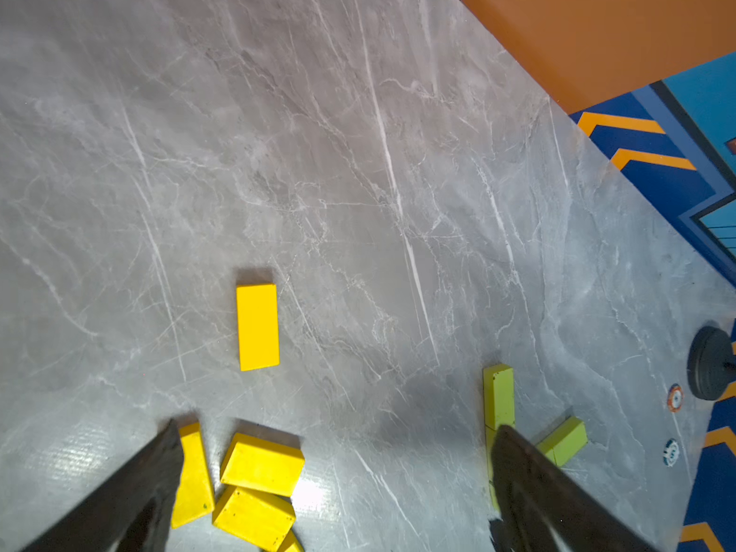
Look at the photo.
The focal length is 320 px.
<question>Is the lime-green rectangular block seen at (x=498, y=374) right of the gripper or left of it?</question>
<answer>Right for the lime-green rectangular block seen at (x=498, y=374).</answer>
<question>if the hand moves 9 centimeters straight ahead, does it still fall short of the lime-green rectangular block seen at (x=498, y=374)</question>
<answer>Yes.</answer>
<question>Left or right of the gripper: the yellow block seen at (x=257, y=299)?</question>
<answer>For the yellow block seen at (x=257, y=299), it's left.</answer>
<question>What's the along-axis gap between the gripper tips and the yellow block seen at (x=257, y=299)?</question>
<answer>It's 142 millimeters.</answer>
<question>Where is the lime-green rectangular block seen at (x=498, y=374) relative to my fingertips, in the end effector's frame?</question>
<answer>Move the gripper 172 millimeters right, 164 millimeters down and 191 millimeters forward.</answer>
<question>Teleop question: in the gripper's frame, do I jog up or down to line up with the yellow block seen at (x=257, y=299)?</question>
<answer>In the tool frame, the vertical direction toward the yellow block seen at (x=257, y=299) is down.</answer>
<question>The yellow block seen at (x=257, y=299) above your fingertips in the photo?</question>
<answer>Yes.</answer>
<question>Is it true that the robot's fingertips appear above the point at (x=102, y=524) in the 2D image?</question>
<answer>Yes.</answer>
